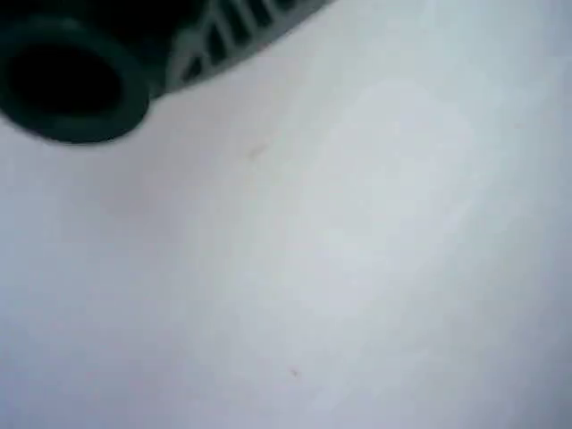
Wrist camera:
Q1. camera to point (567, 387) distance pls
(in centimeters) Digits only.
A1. 21.6

